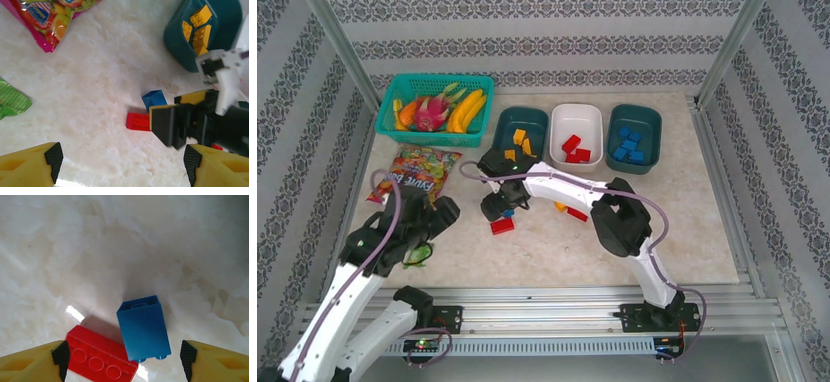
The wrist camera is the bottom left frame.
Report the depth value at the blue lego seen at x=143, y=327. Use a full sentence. The blue lego seen at x=143, y=327 has a depth from the camera of 10.7 cm.
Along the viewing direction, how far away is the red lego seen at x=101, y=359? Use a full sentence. From where the picture was taken, the red lego seen at x=101, y=359 is about 12.5 cm away.
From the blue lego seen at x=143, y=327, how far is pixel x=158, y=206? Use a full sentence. The straight-line distance between the blue lego seen at x=143, y=327 and pixel x=158, y=206 is 9.6 cm.
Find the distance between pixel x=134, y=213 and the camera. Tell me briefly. The camera is separated from pixel x=134, y=213 by 12.6 cm.
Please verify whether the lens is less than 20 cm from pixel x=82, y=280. Yes
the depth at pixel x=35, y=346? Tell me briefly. In camera coordinates, pixel x=35, y=346 has a depth of 15.7 cm.
